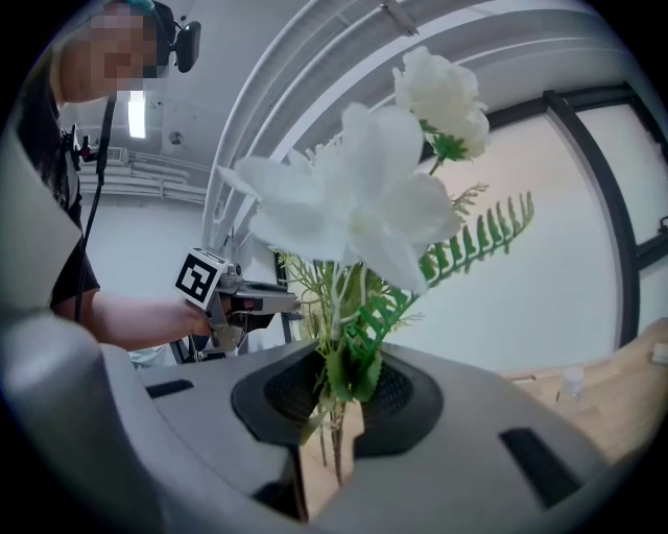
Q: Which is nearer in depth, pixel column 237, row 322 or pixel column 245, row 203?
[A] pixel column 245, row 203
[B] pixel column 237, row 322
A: [B]
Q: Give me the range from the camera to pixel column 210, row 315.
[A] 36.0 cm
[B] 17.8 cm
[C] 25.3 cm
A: [B]
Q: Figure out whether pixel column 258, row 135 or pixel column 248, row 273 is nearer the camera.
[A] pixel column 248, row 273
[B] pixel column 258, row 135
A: [B]
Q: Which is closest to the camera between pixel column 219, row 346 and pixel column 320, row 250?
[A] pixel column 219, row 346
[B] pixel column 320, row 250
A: [B]
